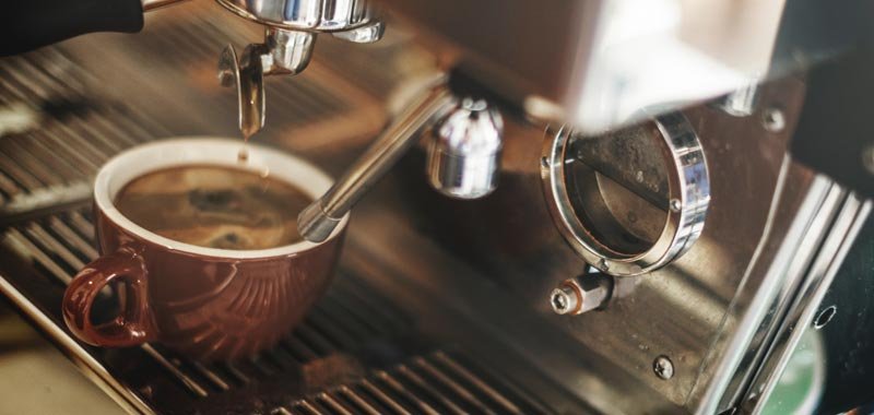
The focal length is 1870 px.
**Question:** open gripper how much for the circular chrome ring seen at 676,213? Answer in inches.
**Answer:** 2.2in.

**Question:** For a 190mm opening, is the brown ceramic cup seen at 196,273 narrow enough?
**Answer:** Yes.

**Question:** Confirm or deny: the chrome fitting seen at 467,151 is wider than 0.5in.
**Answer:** Yes.

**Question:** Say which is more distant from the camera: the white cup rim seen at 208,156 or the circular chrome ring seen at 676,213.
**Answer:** The white cup rim.

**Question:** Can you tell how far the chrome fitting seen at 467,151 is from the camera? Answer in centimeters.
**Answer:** 65.3cm.

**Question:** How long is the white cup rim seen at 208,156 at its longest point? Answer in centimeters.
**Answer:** 10.4cm.

